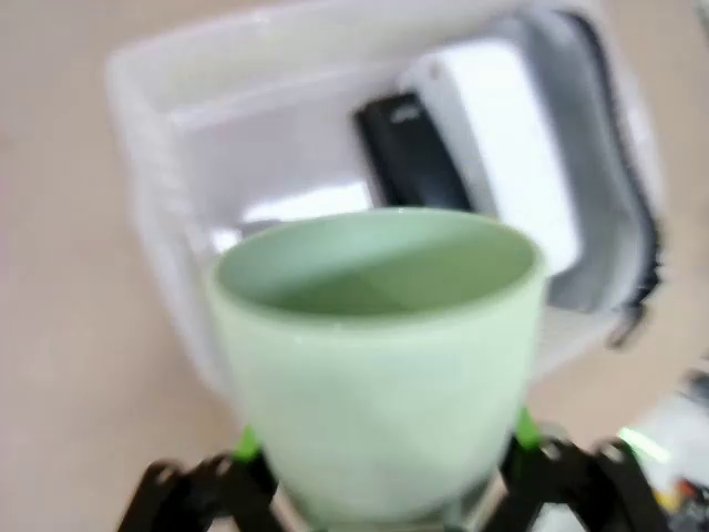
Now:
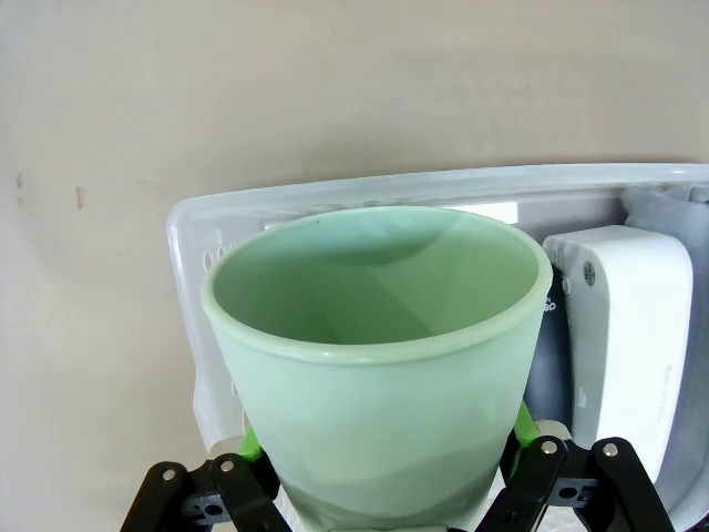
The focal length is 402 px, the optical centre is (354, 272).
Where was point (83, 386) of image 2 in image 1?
[30, 332]
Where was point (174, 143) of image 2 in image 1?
[100, 79]
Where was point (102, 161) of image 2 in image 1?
[38, 108]
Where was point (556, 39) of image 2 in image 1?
out of view
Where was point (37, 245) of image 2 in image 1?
out of view
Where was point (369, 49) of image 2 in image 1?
out of view
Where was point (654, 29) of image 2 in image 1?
out of view
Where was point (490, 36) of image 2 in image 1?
out of view
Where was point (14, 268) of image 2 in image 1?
out of view
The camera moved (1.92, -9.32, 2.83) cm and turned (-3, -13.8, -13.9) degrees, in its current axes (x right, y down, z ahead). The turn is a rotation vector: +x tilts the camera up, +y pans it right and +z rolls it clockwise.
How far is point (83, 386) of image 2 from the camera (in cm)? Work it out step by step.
Match in image 1: (30, 332)
Lens distortion: too large to triangulate
Estimated depth ≈ 21.6 cm
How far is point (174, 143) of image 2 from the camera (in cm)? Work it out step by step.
Match in image 1: (100, 79)
Lens distortion: too large to triangulate
Estimated depth ≈ 18.8 cm
